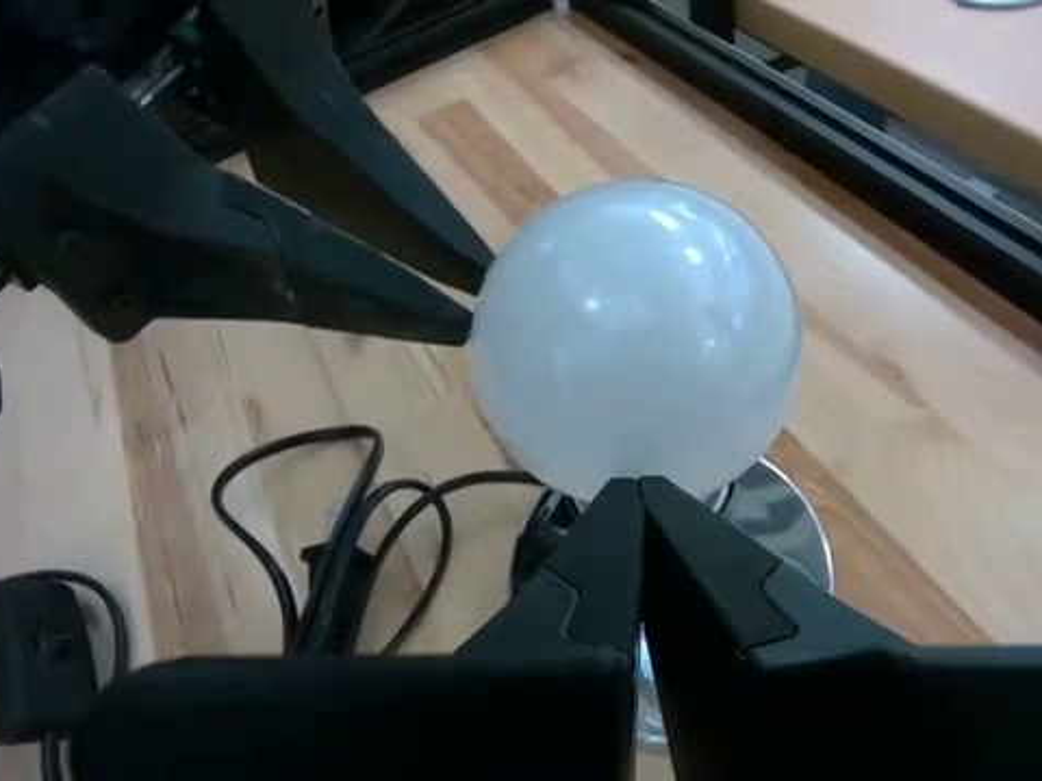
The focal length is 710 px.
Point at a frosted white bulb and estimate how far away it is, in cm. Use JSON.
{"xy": [639, 317], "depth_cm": 11.1}
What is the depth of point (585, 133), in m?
0.388
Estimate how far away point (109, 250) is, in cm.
13.0
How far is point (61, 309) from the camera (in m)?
0.375
